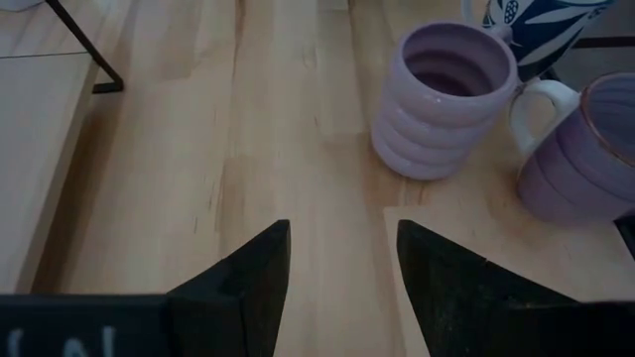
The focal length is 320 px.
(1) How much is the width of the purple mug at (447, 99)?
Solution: 79 mm.
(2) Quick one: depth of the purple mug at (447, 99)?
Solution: 202 mm.
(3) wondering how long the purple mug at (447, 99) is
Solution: 123 mm.
